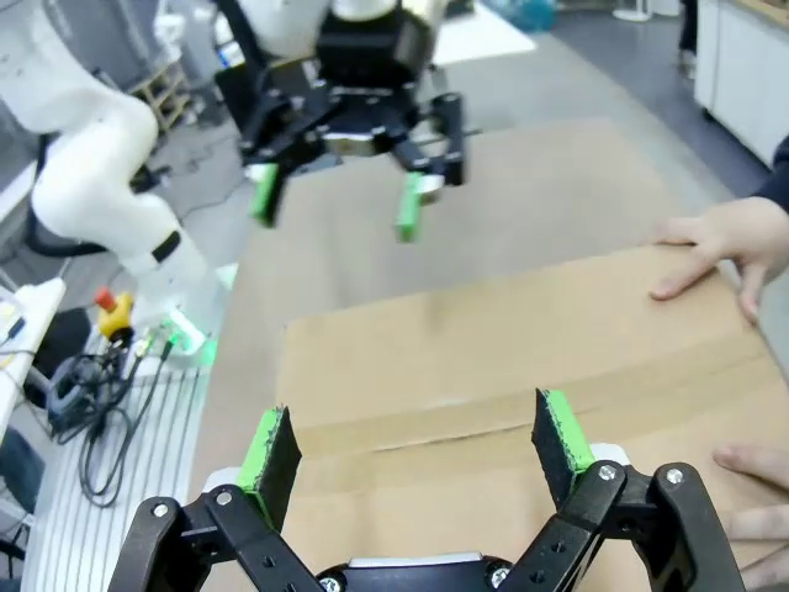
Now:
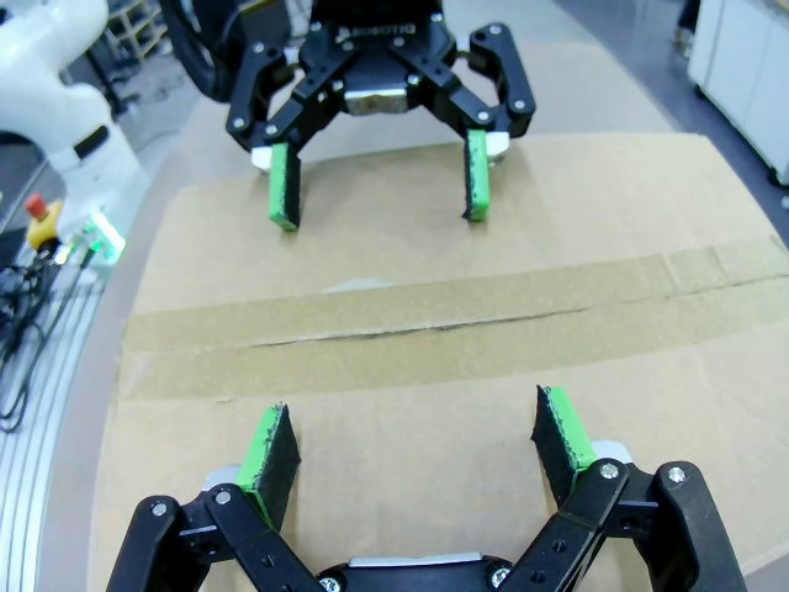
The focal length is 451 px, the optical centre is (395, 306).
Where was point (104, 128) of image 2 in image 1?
[176, 233]
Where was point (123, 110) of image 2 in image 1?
[156, 182]
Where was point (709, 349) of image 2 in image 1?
[695, 420]
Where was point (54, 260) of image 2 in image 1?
[131, 350]
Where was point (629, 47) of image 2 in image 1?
[636, 78]
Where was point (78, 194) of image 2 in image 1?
[153, 293]
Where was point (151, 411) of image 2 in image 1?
[311, 499]
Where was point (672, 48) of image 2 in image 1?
[677, 72]
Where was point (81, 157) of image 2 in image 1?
[159, 261]
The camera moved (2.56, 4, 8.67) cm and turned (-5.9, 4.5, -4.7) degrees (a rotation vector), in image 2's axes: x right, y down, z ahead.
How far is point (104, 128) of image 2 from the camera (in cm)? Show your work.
In image 1: (176, 233)
Lens distortion: too large to triangulate
Depth ~ 46.7 cm
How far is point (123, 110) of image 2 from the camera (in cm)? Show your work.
In image 1: (156, 182)
Lens distortion: too large to triangulate
Depth ~ 247.3 cm
